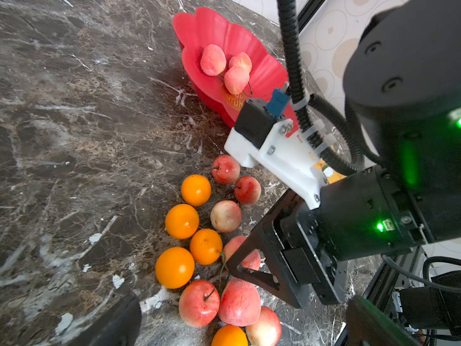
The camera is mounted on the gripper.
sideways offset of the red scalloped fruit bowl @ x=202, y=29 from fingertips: Left: 6.6 cm
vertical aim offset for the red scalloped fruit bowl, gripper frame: Up: 15.0 cm
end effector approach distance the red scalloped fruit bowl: 35.9 cm
